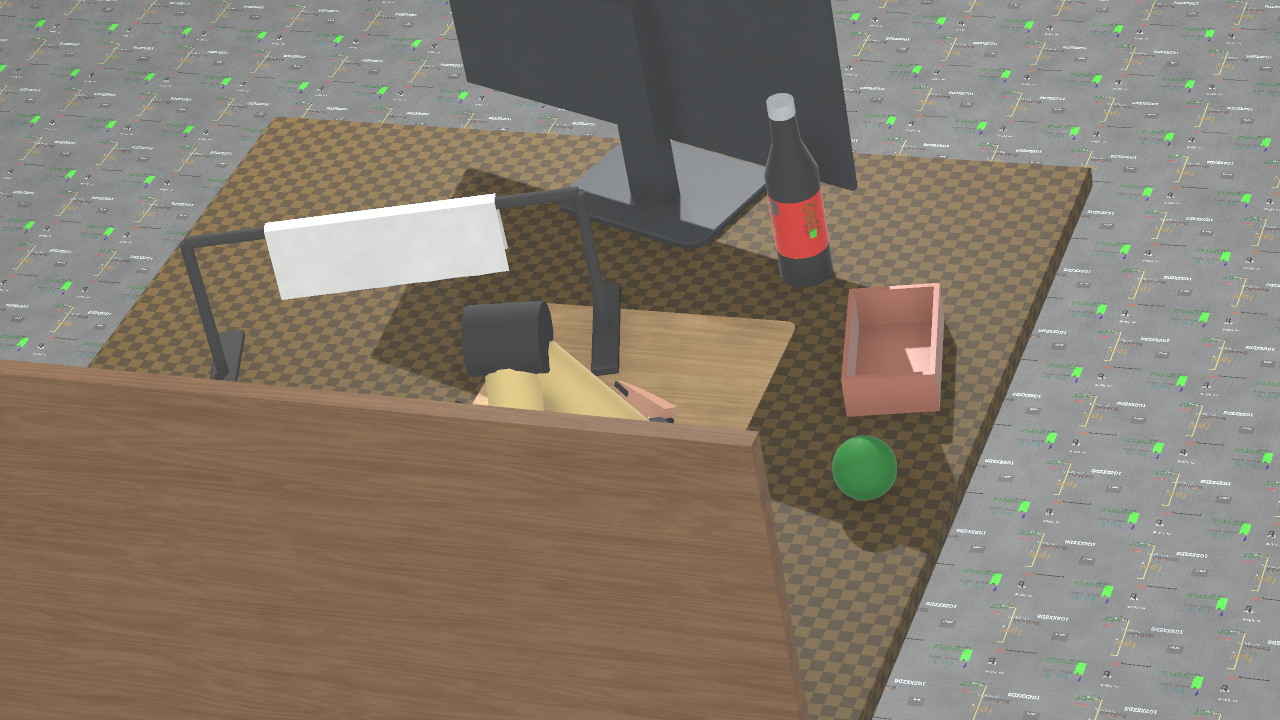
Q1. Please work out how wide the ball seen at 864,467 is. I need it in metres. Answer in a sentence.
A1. I'd estimate 0.06 m.

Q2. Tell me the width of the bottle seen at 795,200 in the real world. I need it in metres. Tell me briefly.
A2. Somewhere near 0.06 m.

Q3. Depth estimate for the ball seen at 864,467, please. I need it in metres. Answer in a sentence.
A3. It's about 3.37 m away.

